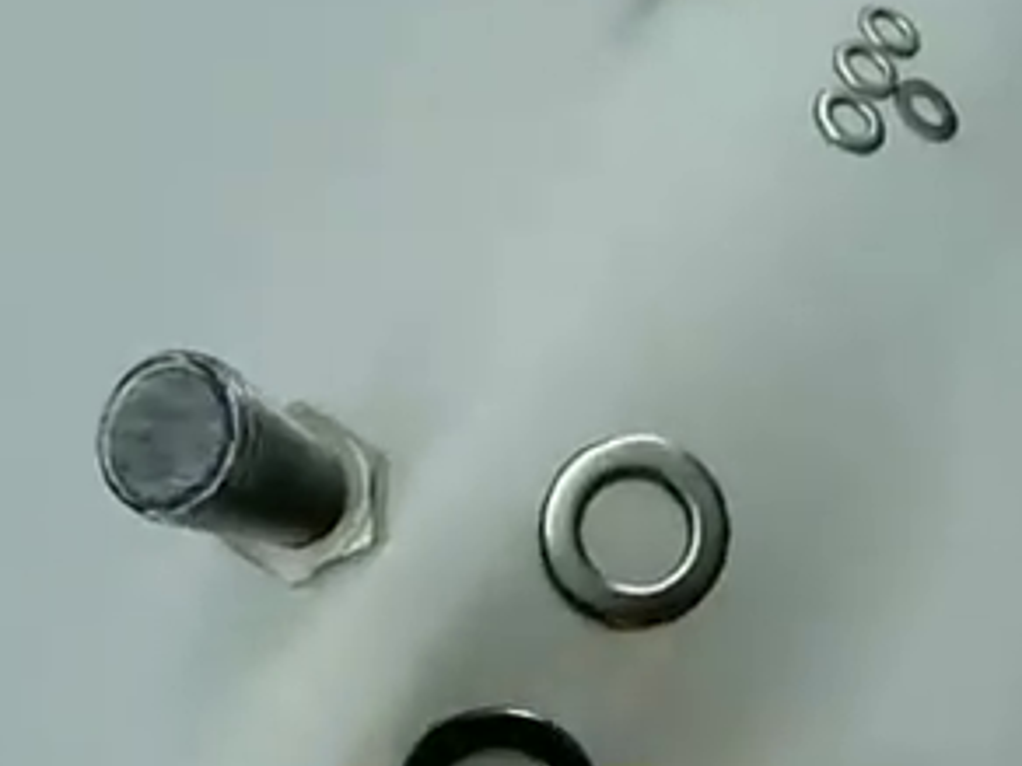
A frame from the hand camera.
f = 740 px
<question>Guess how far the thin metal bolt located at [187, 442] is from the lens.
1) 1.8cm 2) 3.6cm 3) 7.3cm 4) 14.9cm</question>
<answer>3)</answer>
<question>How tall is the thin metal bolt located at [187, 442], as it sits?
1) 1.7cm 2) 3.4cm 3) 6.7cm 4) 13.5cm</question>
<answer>3)</answer>
